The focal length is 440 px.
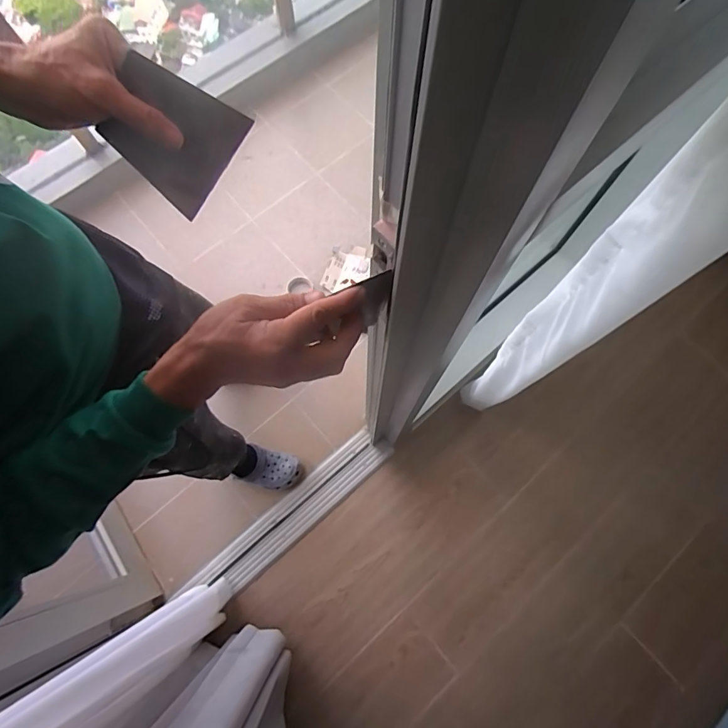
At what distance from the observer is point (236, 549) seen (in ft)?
3.92

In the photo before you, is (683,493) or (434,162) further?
(683,493)

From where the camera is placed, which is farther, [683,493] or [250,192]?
[250,192]

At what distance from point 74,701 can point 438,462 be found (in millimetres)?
944

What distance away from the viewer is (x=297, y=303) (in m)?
0.34

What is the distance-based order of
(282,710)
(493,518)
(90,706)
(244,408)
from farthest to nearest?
(244,408), (493,518), (282,710), (90,706)

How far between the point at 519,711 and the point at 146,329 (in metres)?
1.27

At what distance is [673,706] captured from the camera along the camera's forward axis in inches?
40.98

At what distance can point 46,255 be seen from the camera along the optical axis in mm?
364

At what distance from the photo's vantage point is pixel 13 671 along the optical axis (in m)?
0.70

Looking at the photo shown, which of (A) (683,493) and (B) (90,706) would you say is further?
(A) (683,493)

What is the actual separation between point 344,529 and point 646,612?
31.97 inches

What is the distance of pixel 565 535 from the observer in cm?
126.0

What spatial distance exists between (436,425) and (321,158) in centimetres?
109.8

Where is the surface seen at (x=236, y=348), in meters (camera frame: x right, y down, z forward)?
(-0.096, -0.012, 0.332)

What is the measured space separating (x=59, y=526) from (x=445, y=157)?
64.3cm

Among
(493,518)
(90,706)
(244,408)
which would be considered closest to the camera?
(90,706)

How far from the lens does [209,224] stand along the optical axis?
1.53 metres

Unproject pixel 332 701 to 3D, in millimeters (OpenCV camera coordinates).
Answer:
(-76, 804, 1049)

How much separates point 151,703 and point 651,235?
3.746 feet

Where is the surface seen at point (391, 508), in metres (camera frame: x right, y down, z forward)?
(0.079, 0.406, 1.240)

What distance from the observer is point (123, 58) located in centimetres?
34.2

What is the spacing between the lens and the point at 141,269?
1.706ft
